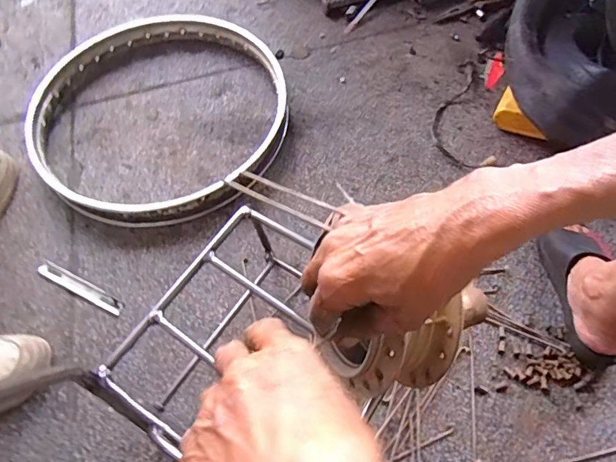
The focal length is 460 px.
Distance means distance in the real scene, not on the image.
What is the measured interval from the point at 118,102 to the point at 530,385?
88.3 cm

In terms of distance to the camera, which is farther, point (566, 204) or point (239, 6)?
point (239, 6)

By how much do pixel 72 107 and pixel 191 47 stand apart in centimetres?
28.1

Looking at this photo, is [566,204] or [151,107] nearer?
[566,204]

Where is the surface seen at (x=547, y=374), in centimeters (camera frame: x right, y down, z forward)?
(32.5, 19.4, 62.1)

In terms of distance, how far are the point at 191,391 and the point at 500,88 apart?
2.515ft

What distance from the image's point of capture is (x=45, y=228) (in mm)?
784

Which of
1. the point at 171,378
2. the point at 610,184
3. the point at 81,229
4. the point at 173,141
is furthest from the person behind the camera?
the point at 173,141

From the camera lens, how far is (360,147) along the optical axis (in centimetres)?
83.8

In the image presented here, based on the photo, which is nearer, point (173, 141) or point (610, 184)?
point (610, 184)

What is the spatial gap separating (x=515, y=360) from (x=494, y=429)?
97 mm

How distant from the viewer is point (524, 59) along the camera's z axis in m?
0.782

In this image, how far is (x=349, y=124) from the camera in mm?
864

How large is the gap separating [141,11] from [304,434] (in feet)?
3.793

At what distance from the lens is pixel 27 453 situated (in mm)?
613

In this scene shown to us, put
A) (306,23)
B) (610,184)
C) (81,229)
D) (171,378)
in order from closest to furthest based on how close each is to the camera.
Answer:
(610,184)
(171,378)
(81,229)
(306,23)

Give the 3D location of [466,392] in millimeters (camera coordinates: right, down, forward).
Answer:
(214, 219, 619)

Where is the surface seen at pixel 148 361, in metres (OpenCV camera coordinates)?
(-0.232, 0.190, 0.664)

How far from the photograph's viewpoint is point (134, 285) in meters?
0.724

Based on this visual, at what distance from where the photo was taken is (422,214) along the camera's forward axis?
0.813 ft

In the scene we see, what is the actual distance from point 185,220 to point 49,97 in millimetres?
399

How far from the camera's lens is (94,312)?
2.316 feet

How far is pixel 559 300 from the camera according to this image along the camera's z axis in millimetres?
671
